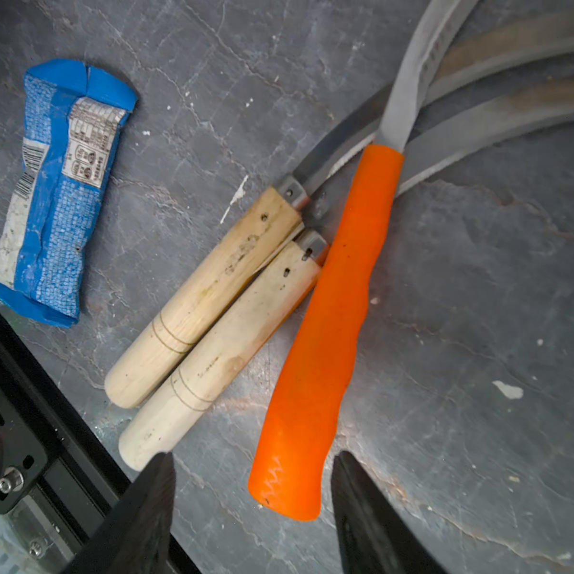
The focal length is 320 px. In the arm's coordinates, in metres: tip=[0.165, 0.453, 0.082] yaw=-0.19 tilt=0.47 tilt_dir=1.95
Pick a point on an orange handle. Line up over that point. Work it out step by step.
Orange handle: at (302, 417)
Going straight down, the gripper lands at: (277, 420)
Offset right in the picture ≈ 0.010 m
Offset up in the picture ≈ 0.002 m
Picture right, in the arm's axes = (cos(yaw), sin(yaw)) = (cos(-0.19), sin(-0.19)) = (0.982, -0.189)
Picture up, in the arm's axes = (-sin(yaw), cos(yaw)) = (0.189, 0.982)
Move = offset right × picture right + offset up × picture up = 0.010 × (0.982, -0.189) + 0.002 × (0.189, 0.982) = (0.010, 0.000) m
Goal = tip + move = (0.165, 0.453) + (0.010, 0.000) = (0.175, 0.453) m
Distance to move = √(0.010² + 0.000²) = 0.010 m
Lined up before the move (within 0.02 m)? 0.010 < 0.02, so yes
